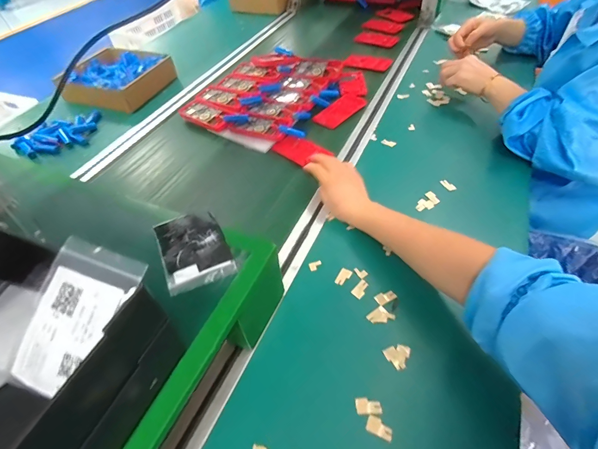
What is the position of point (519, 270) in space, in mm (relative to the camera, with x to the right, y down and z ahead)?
(211, 44, 323)

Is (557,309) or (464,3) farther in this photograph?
(464,3)

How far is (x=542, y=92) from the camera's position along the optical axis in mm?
575

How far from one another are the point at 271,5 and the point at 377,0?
1.200ft

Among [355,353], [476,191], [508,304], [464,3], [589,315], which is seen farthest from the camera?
[464,3]

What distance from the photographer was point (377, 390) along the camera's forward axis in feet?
1.465

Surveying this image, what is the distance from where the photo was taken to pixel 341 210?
53.9 centimetres

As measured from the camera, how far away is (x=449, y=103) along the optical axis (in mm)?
756

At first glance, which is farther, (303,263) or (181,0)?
(181,0)

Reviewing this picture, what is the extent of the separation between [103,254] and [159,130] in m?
0.553

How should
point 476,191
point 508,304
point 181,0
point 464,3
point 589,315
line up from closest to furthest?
point 589,315, point 508,304, point 476,191, point 464,3, point 181,0

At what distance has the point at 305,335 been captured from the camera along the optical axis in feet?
1.548

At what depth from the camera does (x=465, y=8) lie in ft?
3.716

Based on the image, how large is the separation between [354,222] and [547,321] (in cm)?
29.4

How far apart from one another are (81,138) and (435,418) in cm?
81.0

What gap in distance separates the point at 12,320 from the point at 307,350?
311 mm

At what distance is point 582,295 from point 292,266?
338 millimetres

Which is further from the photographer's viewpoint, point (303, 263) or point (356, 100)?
point (356, 100)

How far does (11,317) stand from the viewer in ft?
0.928

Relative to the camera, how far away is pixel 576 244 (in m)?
0.668

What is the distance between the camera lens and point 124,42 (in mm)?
2017

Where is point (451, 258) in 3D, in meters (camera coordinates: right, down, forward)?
(0.177, 0.040, 0.396)

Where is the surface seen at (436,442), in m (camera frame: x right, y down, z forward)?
(0.165, 0.262, 0.409)
